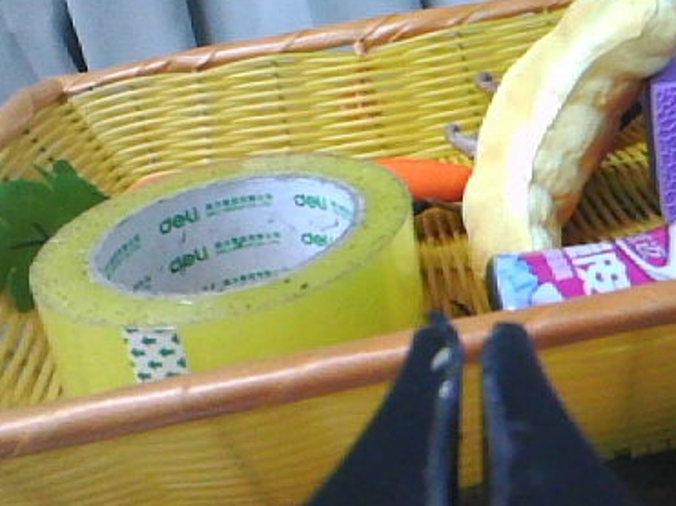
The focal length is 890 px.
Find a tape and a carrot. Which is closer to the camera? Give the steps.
Tape: at (228, 261), depth ≈ 31.0 cm
Carrot: at (423, 175), depth ≈ 35.2 cm
Comparison: 31.0 < 35.2
Answer: tape
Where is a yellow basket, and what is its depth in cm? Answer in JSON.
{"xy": [635, 357], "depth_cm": 18.6}
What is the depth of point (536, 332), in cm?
17.5
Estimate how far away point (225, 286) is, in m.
0.31
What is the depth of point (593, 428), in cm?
21.0
